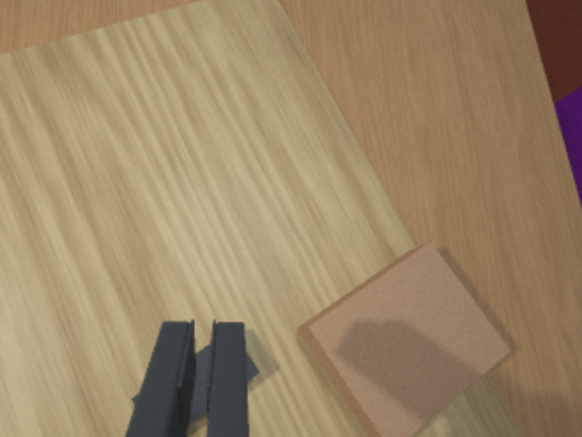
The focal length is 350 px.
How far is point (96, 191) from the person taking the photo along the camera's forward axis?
0.816ft

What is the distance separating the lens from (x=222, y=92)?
1.006ft

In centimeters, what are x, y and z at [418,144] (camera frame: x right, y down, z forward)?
(10.6, -6.1, 34.5)

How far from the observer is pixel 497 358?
0.856 feet

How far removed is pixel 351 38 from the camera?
366 mm

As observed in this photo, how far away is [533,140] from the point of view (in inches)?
15.02

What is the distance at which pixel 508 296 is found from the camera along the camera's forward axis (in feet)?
1.04

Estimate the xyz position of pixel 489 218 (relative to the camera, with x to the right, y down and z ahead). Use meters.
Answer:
(0.165, 0.004, 0.339)

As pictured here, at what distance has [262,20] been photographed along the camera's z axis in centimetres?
34.3

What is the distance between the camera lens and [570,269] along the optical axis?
0.34 meters
